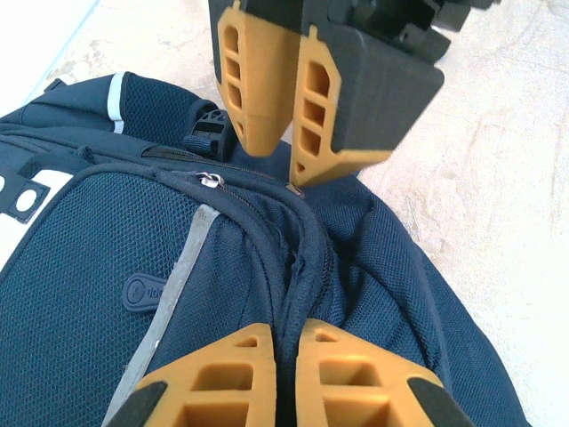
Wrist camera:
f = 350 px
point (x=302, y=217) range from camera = 0.117 m.
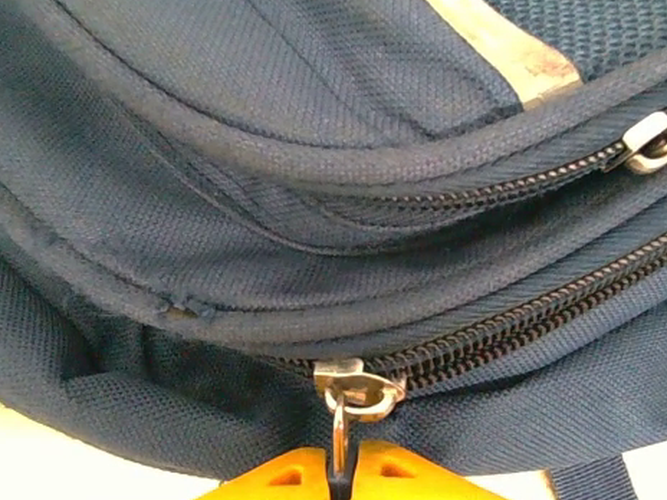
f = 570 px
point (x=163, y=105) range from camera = 0.083 m.
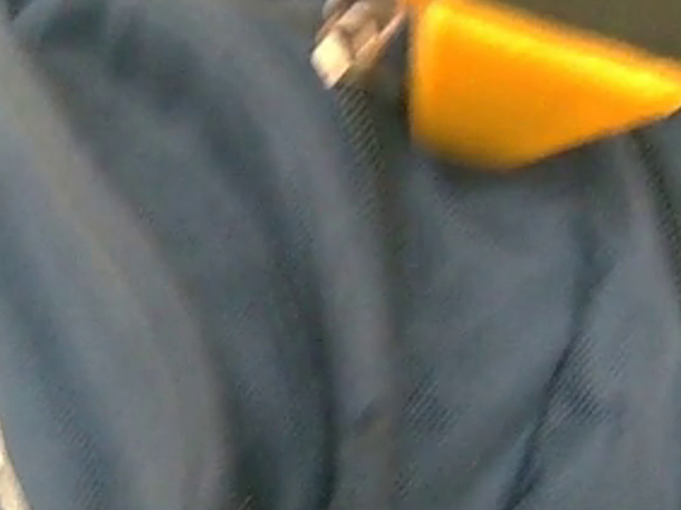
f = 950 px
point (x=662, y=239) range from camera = 0.158 m.
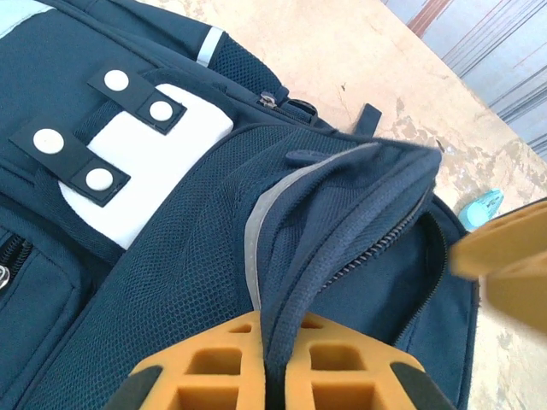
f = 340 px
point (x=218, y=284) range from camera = 0.131 m.
